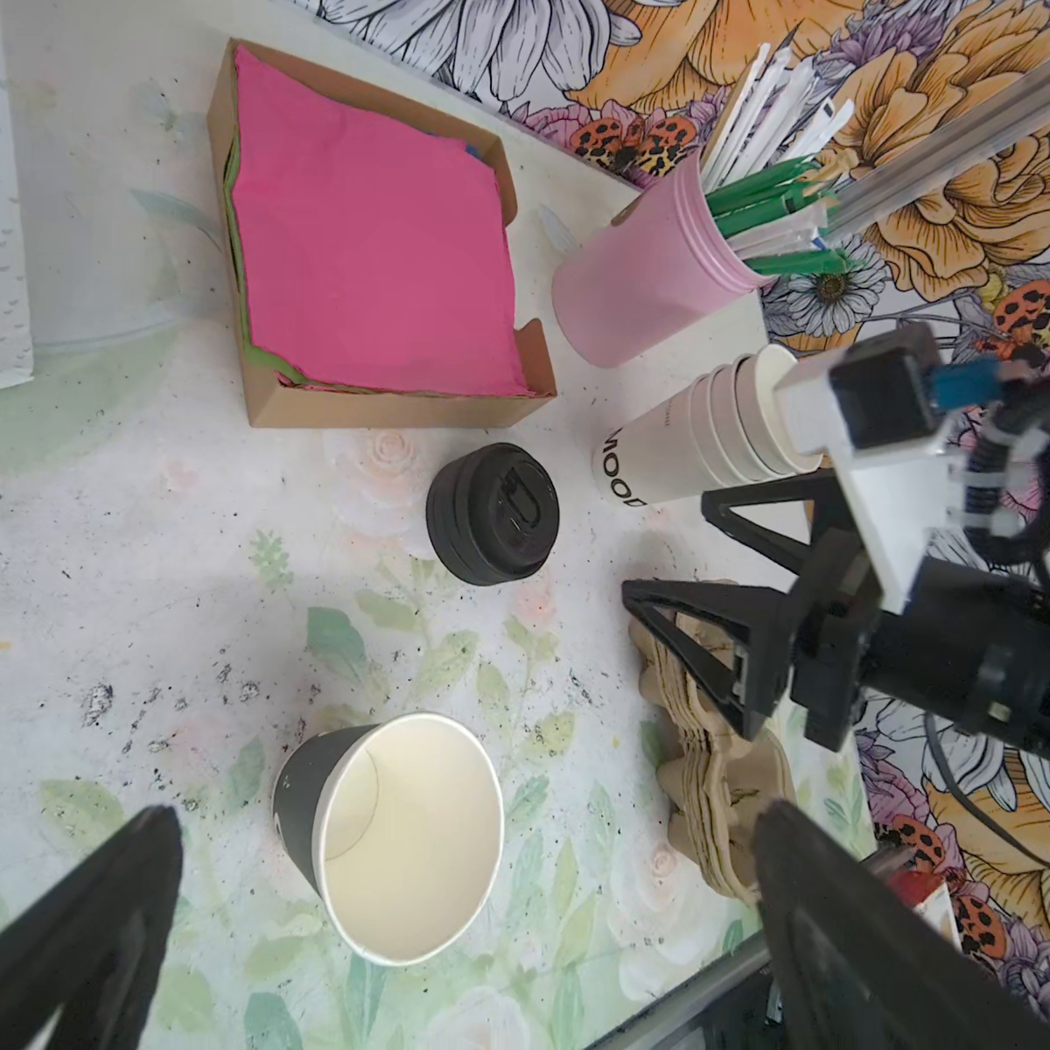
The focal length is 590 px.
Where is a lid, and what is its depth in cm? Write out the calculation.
Pixel: (493, 514)
Endpoints: (463, 456), (524, 577)
Apparent size = √((524 - 463)² + (577 - 456)²) = 136 px
Real size ≈ 8.8 cm
Depth = focal length × real size / apparent size = 590 × 8.8 / 136 = 38.2 cm
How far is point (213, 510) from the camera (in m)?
0.332
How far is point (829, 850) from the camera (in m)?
0.080
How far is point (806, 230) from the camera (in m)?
0.376
